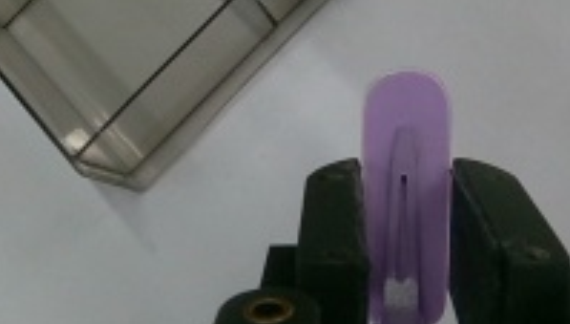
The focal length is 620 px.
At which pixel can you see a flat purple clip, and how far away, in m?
(408, 205), 0.090 m

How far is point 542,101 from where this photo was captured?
0.544 ft

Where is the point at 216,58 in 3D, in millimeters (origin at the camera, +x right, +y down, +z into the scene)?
(-20, -31, 191)

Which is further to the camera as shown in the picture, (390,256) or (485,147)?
(485,147)

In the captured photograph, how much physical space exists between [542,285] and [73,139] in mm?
165

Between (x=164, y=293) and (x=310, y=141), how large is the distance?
6.1 centimetres

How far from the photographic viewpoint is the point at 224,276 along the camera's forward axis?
0.180 metres

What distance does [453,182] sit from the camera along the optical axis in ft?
0.298

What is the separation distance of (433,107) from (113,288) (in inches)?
5.15

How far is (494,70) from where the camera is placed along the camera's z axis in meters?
0.172

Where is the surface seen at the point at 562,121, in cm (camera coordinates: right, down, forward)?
(7.6, -1.1, 16.3)

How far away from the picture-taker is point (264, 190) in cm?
18.3

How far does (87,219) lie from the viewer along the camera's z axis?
0.644 ft

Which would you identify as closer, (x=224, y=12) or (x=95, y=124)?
(x=224, y=12)

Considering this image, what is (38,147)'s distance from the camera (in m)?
0.207

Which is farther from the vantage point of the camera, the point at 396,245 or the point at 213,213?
the point at 213,213

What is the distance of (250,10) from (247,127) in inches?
1.33

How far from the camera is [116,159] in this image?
0.194 meters
